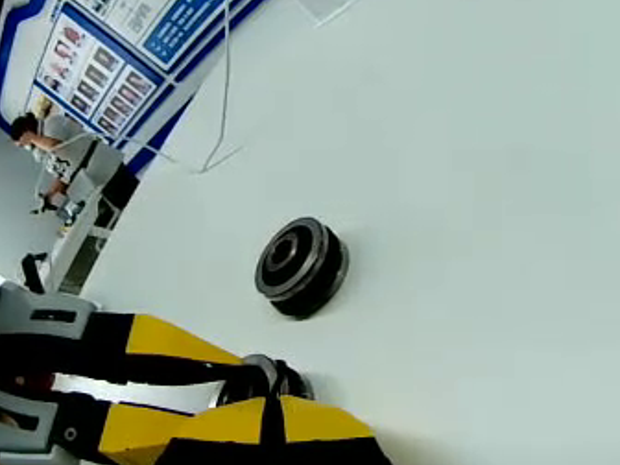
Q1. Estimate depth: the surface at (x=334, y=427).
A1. 9.1 centimeters.

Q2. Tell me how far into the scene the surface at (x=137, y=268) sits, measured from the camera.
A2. 41.0 centimeters.

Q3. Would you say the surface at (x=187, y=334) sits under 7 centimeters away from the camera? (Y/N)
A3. N.

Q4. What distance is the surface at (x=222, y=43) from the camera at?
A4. 231.6 centimeters.

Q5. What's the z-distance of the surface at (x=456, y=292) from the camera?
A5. 12.4 centimeters.

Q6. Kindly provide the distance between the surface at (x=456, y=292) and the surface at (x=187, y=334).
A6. 10.1 centimeters.

